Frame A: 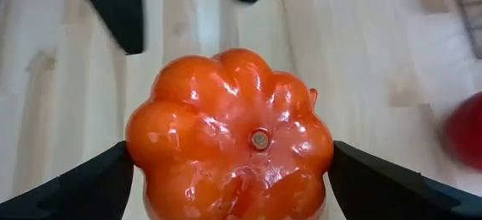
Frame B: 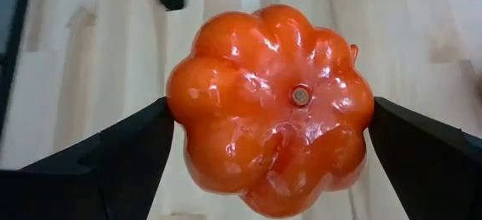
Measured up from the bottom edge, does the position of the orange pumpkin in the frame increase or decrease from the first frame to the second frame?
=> Increase.
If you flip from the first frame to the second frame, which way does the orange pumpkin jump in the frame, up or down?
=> Up.
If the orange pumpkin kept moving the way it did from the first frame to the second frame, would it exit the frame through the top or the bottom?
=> The top.
